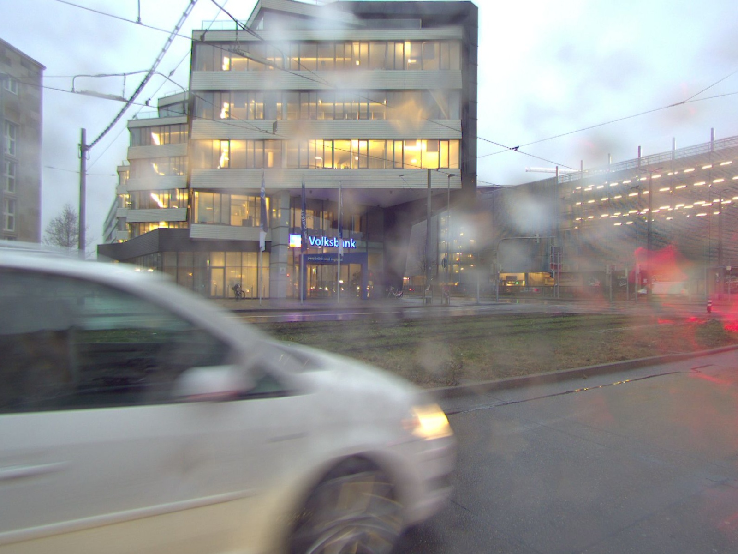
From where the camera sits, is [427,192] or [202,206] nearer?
[427,192]

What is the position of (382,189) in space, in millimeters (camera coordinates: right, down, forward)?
(1035, -6718, 36177)

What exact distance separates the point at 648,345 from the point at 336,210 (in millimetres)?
19169

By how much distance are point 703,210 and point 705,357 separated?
3070 inches

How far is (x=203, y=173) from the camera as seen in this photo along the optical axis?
3479 cm

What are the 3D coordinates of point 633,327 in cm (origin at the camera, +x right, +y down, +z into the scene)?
(813, 148, 1416)

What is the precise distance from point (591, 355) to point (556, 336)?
10.7ft

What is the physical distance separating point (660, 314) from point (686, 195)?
6949 cm

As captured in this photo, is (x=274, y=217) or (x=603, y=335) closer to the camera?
(x=603, y=335)

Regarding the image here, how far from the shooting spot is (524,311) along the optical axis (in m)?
22.0

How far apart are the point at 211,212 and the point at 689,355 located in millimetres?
33151

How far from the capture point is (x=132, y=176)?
53.7 m

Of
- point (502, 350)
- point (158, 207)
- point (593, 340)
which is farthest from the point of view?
point (158, 207)

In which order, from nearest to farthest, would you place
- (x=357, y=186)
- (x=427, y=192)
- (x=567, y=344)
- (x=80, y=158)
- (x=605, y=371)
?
(x=605, y=371) → (x=567, y=344) → (x=80, y=158) → (x=427, y=192) → (x=357, y=186)

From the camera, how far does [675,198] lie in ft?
248

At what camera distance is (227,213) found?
3621cm

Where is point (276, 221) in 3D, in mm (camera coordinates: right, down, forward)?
(-7306, -4206, 35766)

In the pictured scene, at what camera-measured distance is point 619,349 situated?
951 centimetres

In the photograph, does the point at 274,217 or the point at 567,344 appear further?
the point at 274,217

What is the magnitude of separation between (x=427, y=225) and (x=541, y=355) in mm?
23192

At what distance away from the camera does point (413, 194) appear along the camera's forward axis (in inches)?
1512

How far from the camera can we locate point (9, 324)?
1835 mm

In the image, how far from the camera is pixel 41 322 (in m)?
1.75
